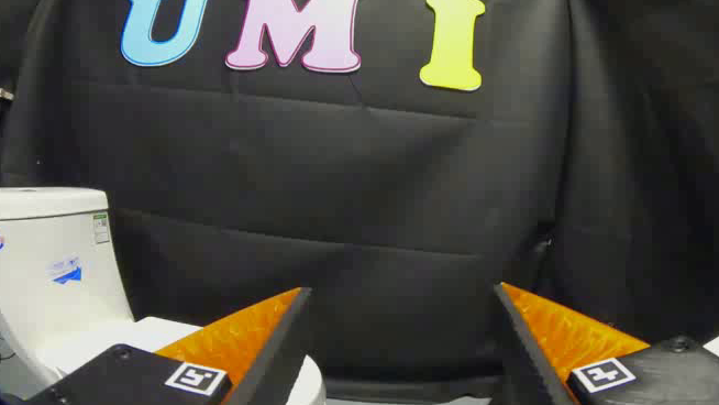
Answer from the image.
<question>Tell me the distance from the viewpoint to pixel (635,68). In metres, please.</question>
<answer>0.578 metres</answer>
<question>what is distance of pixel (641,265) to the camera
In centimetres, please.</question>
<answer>59.4 centimetres</answer>
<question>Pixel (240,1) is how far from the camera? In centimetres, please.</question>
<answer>87.4 centimetres</answer>
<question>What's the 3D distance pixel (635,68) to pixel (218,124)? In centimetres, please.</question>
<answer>105.1 centimetres</answer>
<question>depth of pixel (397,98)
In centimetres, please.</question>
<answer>84.4 centimetres</answer>
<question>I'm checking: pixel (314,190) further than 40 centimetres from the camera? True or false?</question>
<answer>true</answer>
